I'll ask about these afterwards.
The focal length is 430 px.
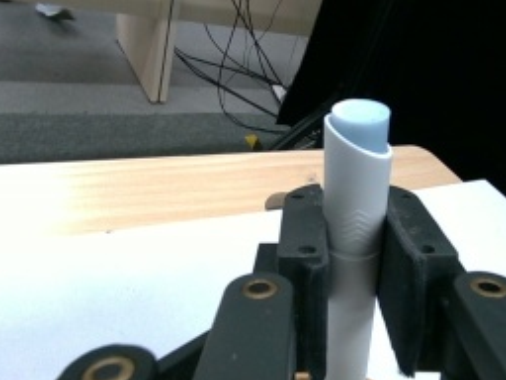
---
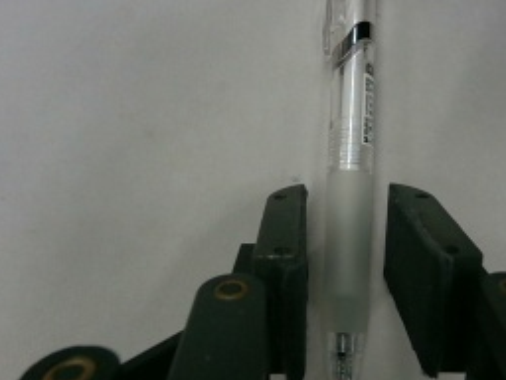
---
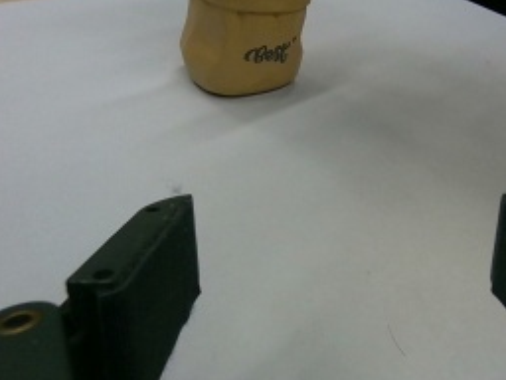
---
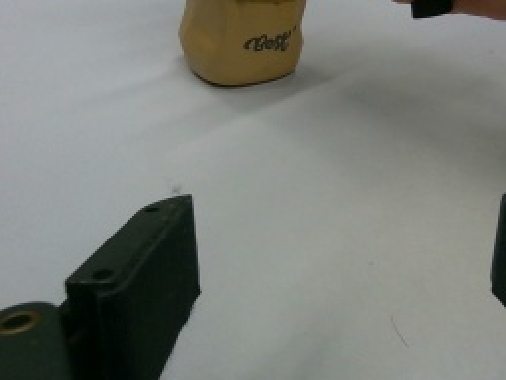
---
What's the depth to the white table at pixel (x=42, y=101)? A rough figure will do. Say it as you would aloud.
twenty-seven centimetres

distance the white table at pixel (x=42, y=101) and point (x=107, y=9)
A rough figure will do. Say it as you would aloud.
fourteen centimetres

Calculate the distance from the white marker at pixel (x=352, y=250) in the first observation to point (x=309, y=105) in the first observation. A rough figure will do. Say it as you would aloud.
one hundred thirty-six centimetres

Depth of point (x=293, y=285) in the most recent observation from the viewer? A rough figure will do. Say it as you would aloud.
eighteen centimetres

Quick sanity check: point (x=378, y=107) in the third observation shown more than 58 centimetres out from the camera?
no

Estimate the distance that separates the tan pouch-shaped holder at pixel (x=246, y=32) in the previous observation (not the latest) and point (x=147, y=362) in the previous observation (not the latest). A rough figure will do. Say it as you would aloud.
twenty-three centimetres

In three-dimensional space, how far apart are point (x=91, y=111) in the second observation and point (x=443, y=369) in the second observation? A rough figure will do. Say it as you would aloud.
eleven centimetres

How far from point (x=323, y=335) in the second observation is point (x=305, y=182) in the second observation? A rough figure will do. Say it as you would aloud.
four centimetres

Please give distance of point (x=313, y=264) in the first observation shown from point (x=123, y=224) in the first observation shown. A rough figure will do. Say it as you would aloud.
twenty-six centimetres

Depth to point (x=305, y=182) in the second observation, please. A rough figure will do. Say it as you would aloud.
twelve centimetres

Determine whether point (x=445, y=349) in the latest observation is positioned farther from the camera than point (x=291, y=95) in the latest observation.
no

